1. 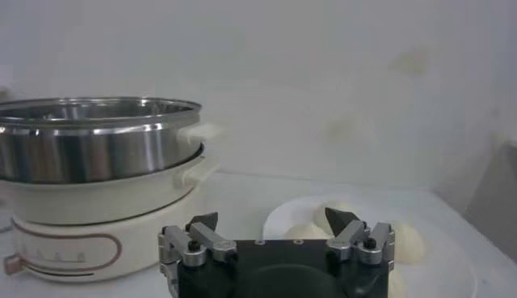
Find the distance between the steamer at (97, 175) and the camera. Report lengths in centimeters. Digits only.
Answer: 30.9
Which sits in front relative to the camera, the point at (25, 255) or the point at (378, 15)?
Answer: point at (25, 255)
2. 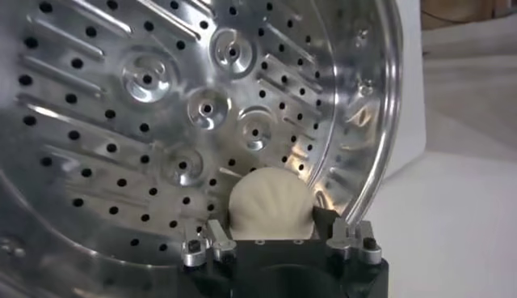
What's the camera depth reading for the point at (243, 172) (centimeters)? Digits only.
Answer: 25.6
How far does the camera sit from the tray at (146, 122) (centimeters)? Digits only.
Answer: 20.6
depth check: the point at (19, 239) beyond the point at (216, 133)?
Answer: no
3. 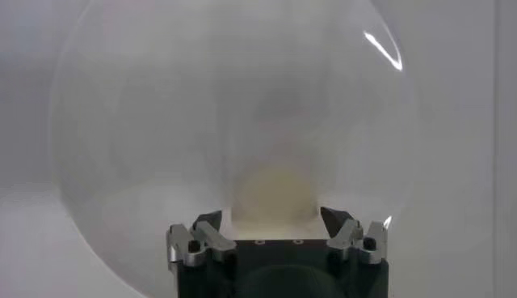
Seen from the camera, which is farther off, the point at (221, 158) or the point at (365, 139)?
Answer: point at (365, 139)
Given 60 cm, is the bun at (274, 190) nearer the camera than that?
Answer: yes
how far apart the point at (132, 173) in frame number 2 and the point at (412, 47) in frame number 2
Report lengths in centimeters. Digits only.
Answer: 59.4
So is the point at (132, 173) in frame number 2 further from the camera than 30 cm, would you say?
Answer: no
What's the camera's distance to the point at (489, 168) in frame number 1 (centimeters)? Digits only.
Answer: 67.0
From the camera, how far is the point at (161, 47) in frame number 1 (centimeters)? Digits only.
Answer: 72.3
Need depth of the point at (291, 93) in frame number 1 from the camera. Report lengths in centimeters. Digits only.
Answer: 70.2
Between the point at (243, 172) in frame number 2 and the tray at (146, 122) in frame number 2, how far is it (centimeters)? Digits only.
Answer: 9.7
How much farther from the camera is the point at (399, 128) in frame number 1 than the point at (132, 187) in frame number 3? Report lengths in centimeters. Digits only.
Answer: 46.0
